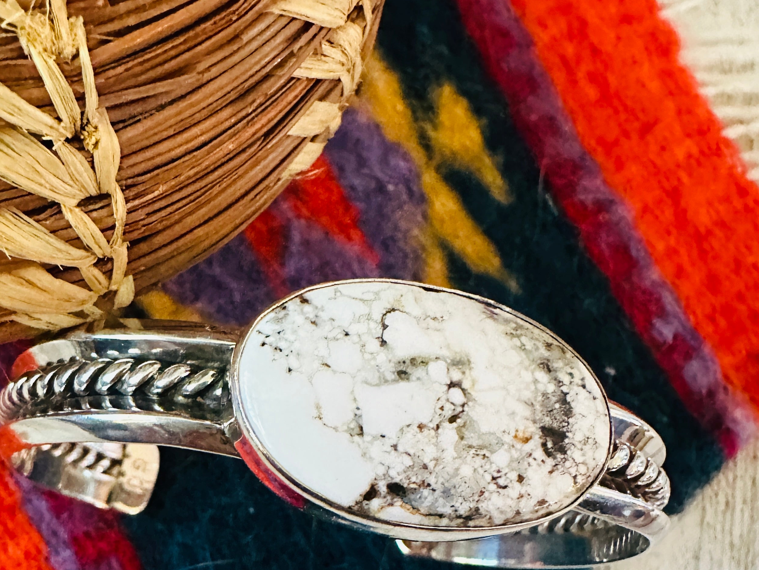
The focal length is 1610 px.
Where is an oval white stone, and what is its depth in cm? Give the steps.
Position in the image: (419, 407)
Endpoints: (236, 367), (606, 448)
Span in pixels = √((606 − 236)² + (448 − 367)²) = 379 px
True span ≈ 3.5 cm
Depth = focal length × true span / span in pixels = 1610 × 3.5 / 379 = 14.9 cm
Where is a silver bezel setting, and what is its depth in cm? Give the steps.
Position in the image: (384, 525)
Endpoints: (234, 400), (604, 470)
Span in pixels = √((604 − 234)² + (470 − 400)²) = 377 px
True span ≈ 3.5 cm
Depth = focal length × true span / span in pixels = 1610 × 3.5 / 377 = 14.9 cm
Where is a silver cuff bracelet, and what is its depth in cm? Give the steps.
Position in the image: (359, 421)
Endpoints: (12, 382), (663, 460)
Span in pixels = √((663 − 12)² + (460 − 382)²) = 656 px
True span ≈ 6.1 cm
Depth = focal length × true span / span in pixels = 1610 × 6.1 / 656 = 15.0 cm
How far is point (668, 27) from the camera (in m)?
0.214
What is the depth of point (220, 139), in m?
0.144
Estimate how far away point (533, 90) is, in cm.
20.8
